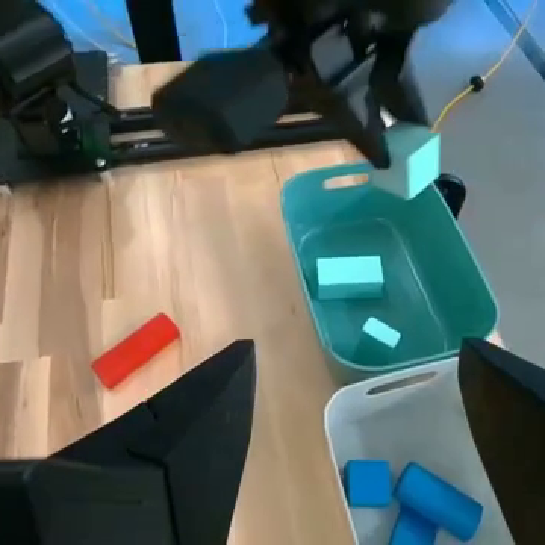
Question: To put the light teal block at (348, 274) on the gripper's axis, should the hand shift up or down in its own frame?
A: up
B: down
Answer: B

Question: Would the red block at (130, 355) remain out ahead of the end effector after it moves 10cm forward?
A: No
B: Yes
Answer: B

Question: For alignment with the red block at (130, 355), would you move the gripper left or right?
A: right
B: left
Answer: B

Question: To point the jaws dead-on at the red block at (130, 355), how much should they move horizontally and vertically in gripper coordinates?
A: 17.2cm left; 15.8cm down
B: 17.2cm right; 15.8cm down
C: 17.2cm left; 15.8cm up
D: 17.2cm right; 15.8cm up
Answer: A

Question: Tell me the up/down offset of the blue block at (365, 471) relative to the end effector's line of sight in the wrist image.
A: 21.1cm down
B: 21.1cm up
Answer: A

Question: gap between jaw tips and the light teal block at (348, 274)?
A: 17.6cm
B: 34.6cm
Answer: B

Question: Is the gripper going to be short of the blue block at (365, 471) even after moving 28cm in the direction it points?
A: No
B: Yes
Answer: A

